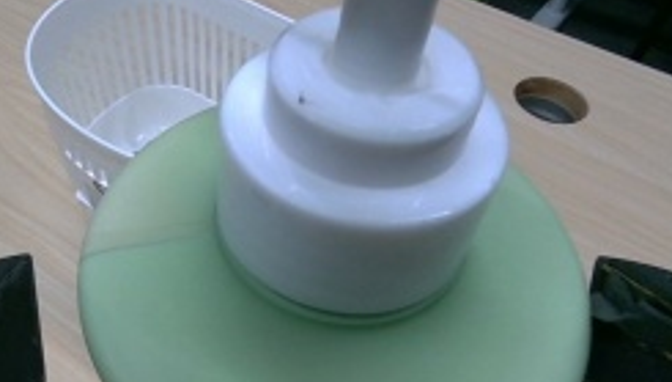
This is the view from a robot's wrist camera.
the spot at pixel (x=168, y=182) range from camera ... 8cm
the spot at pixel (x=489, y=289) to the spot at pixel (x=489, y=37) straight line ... 43cm
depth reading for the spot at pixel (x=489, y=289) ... 8cm
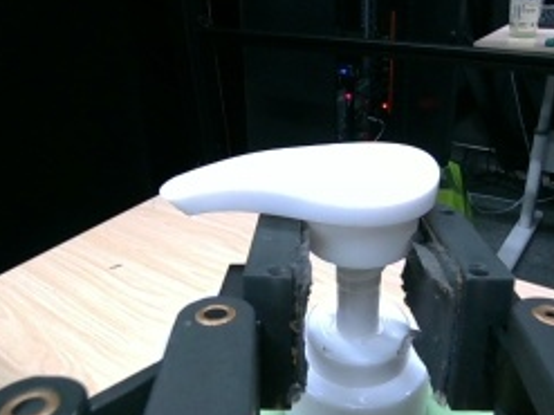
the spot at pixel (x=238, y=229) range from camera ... 67cm
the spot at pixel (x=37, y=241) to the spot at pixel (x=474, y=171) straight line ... 174cm
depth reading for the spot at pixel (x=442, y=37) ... 157cm
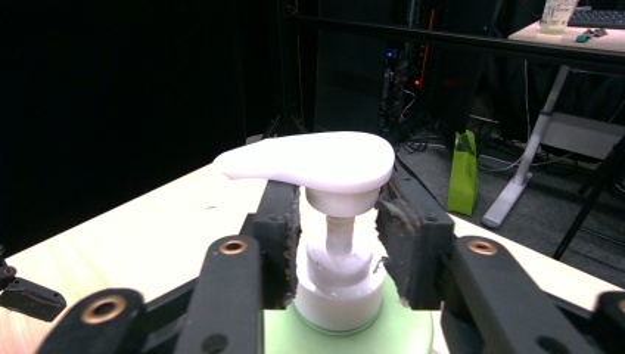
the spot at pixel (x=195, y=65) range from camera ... 122cm
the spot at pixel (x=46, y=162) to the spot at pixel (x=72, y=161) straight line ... 7cm
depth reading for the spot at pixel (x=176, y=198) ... 51cm
